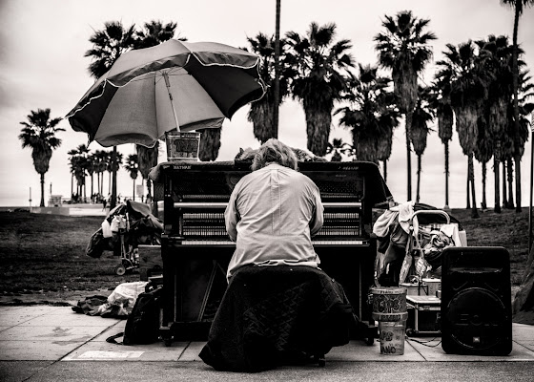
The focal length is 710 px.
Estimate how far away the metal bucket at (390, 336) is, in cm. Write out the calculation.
Edges: (393, 321), (393, 355)
Real size ~ 28.7 cm
Apparent size = 355 - 321 = 34 px
Distance = focal length * real size / apparent size = 710 * 28.7 / 34 = 599.3 cm
